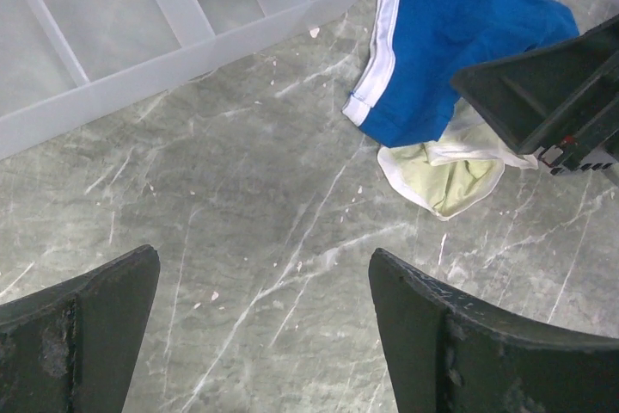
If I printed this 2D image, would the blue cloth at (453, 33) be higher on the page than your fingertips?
Yes.
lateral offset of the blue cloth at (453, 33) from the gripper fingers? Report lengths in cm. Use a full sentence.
In the left-right direction, the blue cloth at (453, 33) is displaced from the claw by 15.1 centimeters to the right.
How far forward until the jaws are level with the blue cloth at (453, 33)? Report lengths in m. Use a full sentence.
Ignoring sideways offset, the blue cloth at (453, 33) is ahead of the fingertips along the gripper's axis by 0.227 meters.
